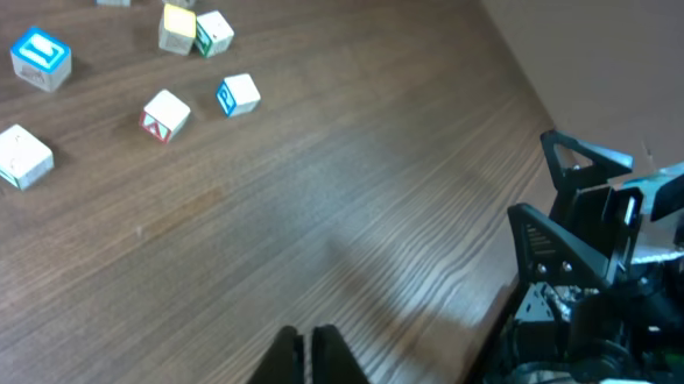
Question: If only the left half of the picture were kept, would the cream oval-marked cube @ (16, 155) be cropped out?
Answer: no

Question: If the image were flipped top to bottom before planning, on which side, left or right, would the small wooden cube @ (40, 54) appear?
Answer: left

